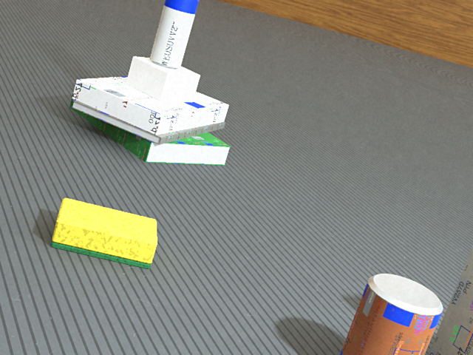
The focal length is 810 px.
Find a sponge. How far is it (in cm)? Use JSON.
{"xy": [105, 234], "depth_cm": 88.8}
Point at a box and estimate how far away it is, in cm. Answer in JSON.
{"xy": [147, 106], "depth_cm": 127.1}
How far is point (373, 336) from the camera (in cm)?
75.2
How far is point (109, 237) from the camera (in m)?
0.889
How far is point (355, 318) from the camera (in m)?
0.777
